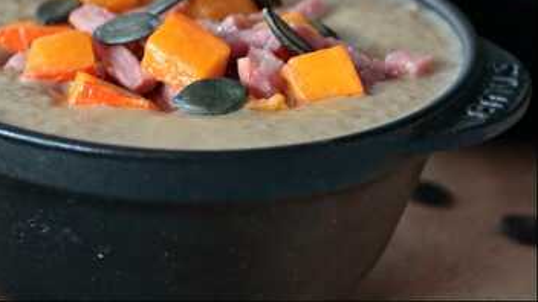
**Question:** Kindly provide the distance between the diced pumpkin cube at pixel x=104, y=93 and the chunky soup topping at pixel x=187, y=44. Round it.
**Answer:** ~2 cm

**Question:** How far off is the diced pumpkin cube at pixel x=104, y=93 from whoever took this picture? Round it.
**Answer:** ~42 cm

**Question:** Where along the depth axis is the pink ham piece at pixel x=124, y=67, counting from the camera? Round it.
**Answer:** ~43 cm

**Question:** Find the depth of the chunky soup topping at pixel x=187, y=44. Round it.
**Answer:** ~43 cm

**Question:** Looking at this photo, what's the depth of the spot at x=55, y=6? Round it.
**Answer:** ~46 cm

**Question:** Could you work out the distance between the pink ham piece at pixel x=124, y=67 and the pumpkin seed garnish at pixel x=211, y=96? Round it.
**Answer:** ~2 cm

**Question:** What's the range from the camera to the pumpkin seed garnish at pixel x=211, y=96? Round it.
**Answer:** ~42 cm

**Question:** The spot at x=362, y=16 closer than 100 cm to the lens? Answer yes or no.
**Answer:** yes

